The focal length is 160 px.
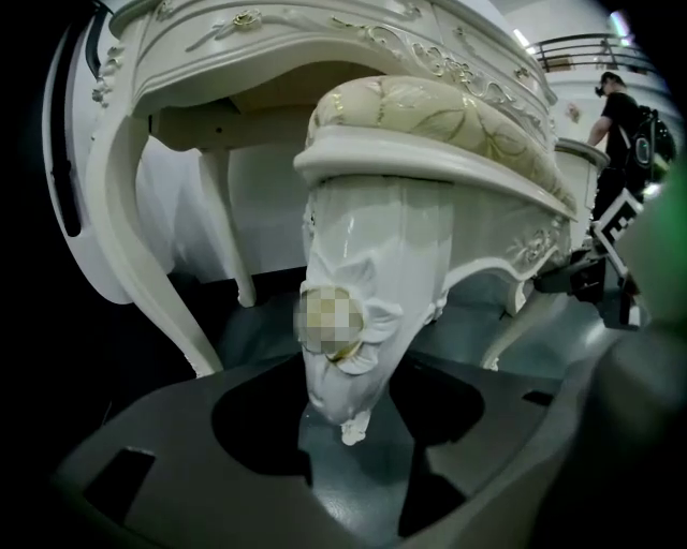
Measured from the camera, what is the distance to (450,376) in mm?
49

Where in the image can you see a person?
(622, 108)
